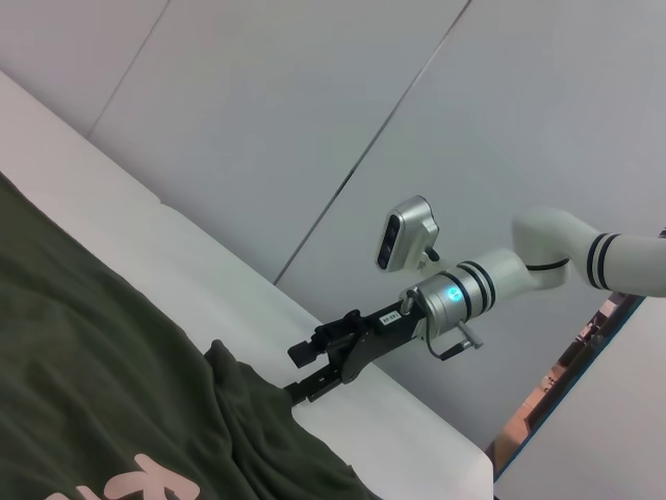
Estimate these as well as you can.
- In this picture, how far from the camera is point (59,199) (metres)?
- It's about 0.693 metres away.
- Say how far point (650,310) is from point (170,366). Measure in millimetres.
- 1982 millimetres or so.
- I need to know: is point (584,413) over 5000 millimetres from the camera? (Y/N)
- N
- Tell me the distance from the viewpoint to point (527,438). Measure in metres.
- The camera is 2.241 metres from point (527,438).
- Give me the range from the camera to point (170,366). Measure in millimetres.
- The depth is 488 millimetres.
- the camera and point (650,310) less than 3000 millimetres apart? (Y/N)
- Y
